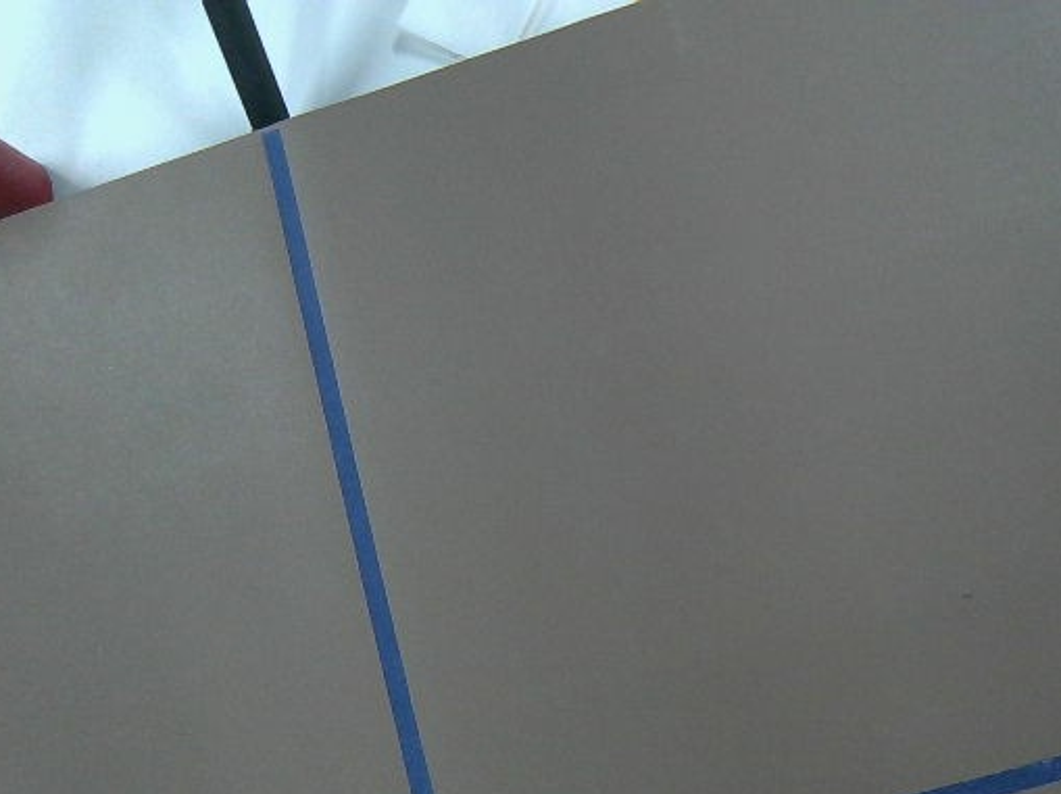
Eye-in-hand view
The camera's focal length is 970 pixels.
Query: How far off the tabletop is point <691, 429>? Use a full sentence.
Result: Relative to the tabletop, the height of point <691, 429> is 0 inches.
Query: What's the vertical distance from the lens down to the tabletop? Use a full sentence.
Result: The lens's height over the tabletop is 17 inches.
